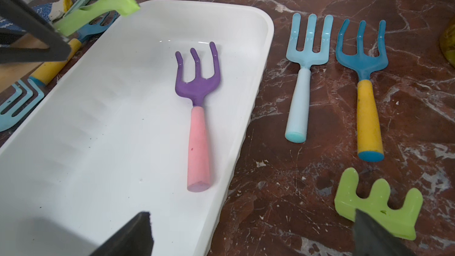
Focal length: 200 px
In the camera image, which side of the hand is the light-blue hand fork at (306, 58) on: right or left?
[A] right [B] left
[A] right

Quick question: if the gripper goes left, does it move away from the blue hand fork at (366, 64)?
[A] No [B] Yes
[B] Yes

